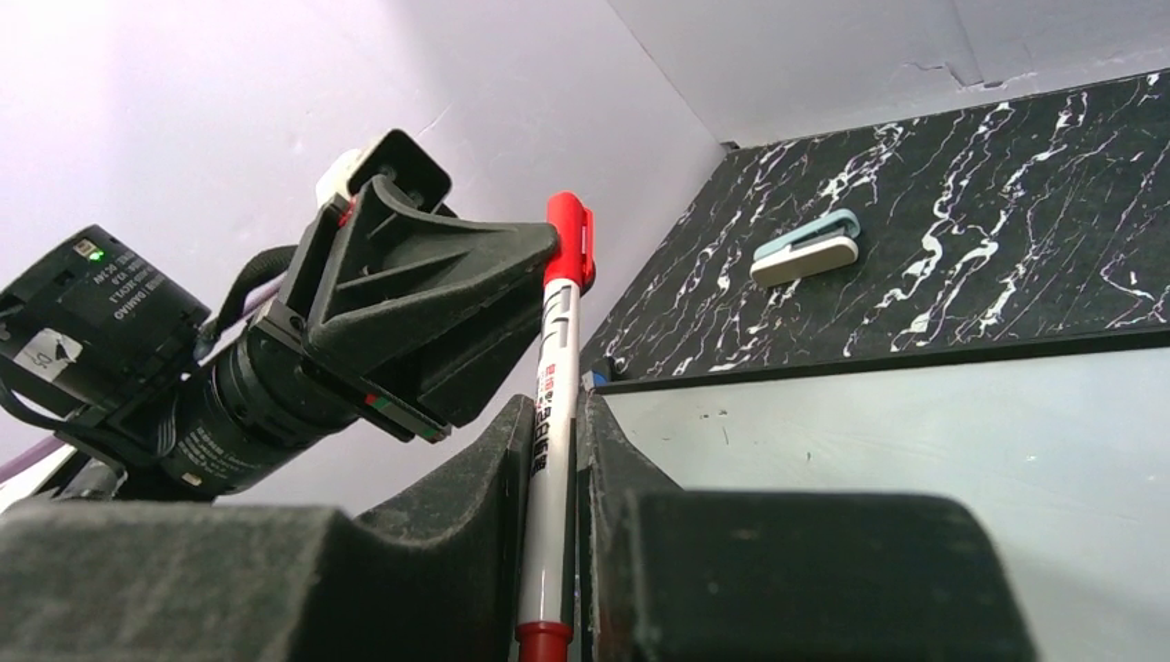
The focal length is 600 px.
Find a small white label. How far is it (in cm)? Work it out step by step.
Location: (50, 352)
Edges: (31, 372), (67, 337)
Size in the image = sqrt((67 - 31)^2 + (372 - 337)^2) = 50 px
Actual size ≈ 1.9 cm
Depth = focal length * actual size / size in the image = 600 * 1.9 / 50 = 22.8 cm
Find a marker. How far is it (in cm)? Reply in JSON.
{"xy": [549, 524], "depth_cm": 11.1}
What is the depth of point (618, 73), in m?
0.830
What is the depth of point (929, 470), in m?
0.211
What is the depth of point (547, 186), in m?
0.802
